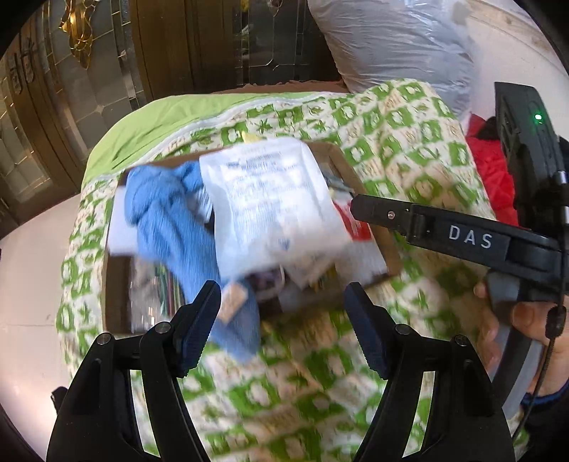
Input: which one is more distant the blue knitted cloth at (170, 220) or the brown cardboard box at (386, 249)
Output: brown cardboard box
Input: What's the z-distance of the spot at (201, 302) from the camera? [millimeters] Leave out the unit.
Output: 91
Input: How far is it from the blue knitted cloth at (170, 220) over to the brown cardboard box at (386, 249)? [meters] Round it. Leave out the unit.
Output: 0.20
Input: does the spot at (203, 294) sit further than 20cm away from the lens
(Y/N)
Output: N
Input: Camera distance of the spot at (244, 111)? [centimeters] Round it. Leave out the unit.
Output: 29
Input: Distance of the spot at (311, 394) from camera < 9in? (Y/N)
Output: Y
